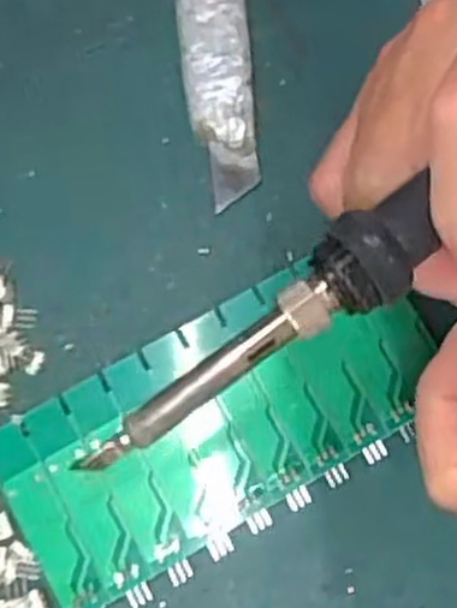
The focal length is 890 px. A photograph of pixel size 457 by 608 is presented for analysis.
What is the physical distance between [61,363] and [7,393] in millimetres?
19

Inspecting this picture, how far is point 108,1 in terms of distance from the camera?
34.2cm

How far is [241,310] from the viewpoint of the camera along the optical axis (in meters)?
0.291

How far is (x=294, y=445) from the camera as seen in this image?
0.922ft

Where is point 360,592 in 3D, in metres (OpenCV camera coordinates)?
(0.041, 0.089, 0.274)

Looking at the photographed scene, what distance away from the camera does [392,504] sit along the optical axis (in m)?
0.278

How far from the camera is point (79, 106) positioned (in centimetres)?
33.4

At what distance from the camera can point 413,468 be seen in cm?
28.1

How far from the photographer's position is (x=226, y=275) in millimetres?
308

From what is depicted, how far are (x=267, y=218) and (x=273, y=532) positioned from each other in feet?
0.348

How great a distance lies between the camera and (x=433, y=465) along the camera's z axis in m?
0.209

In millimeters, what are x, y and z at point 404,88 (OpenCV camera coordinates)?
(44, -54, 218)

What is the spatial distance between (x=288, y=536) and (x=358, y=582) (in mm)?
26

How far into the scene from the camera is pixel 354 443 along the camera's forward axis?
0.920 ft

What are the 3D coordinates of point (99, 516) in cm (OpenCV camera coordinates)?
(-3.9, 6.5, 28.2)
